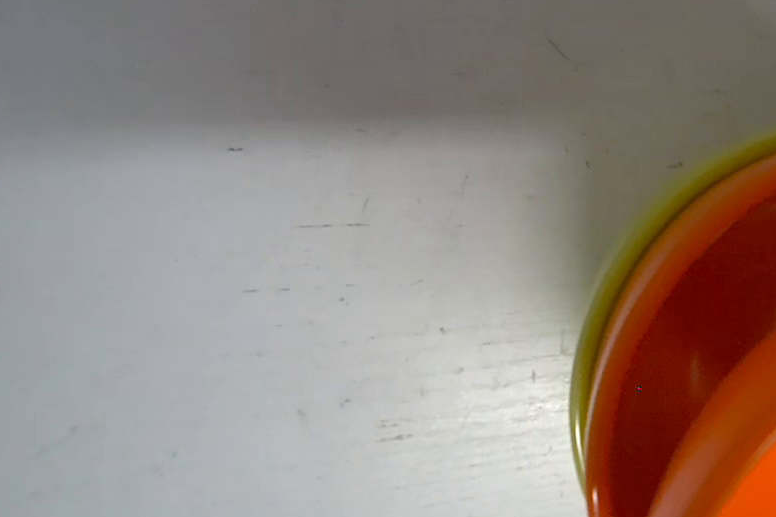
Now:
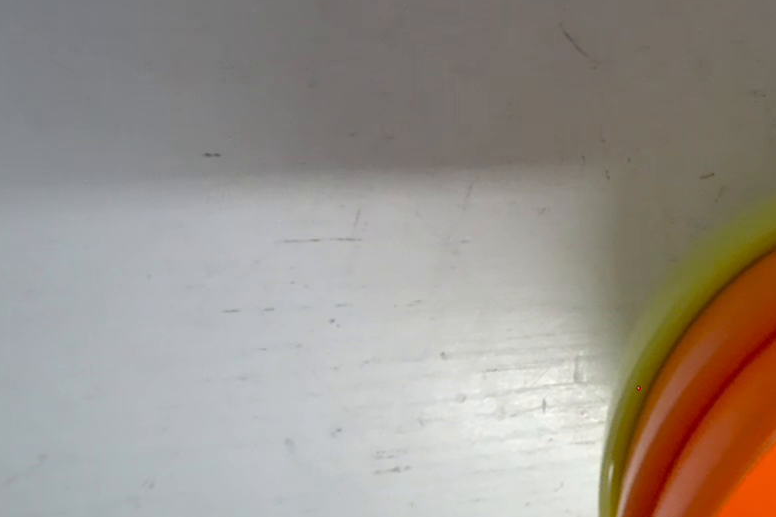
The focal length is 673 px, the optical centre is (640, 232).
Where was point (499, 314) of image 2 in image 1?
[492, 291]
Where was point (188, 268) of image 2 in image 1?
[211, 252]
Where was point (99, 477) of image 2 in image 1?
[125, 447]
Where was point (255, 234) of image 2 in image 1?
[273, 220]
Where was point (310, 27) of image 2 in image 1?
[324, 35]
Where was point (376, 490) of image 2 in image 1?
[380, 457]
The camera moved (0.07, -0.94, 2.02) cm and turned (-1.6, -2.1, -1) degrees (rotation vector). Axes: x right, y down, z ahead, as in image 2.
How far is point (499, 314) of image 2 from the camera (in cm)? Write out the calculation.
Match in image 1: (492, 291)
Lens distortion: small
With the camera's turn undone = (492, 291) rotated by (1.6, 2.1, 1) degrees = (517, 269)
Shift in y = 269 - 314 = -45 px
Pixels from centre = 269 - 232 = 37 px
Depth = (focal length · move down - pixels from centre · move ahead) / shift = (673 · (-0.94) - 37 · 2.02) / (-45) = (-632.62 - 74.74) / (-45) = -707.36 / (-45) = 15.7 cm
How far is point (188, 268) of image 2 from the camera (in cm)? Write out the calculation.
Match in image 1: (211, 252)
Lens distortion: small
With the camera's turn undone = (211, 252) rotated by (1.6, 2.1, 1) degrees = (245, 226)
Shift in x = 245 - 188 = 57 px
Pixels from centre = 245 - 640 = -395 px
Depth = (focal length · move right - pixels from centre · move ahead) / shift = (673 · 0.07 - (-395) · 2.02) / 57 = (47.11 - (-797.9)) / 57 = 845.01 / 57 = 14.8 cm
